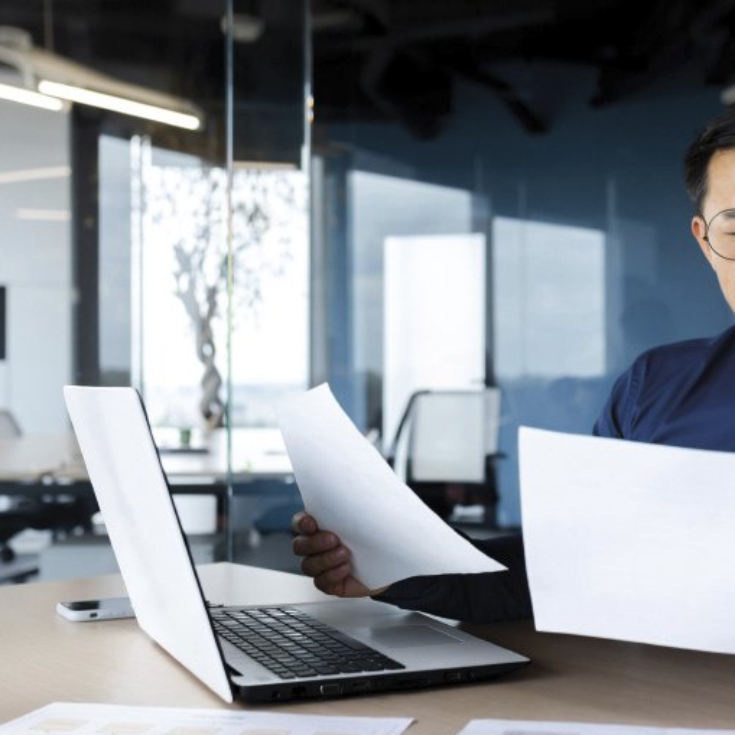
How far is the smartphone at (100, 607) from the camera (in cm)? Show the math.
Edge pixels: (57, 612), (131, 607)
Physical size across the line of sight ≈ 10.7 cm
Size in pixels = √((131 - 57)² + (612 - 607)²) = 74 px
Focal length ≈ 1130 px
Depth = focal length × physical size / size in pixels = 1130 × 10.7 / 74 = 163.4 cm
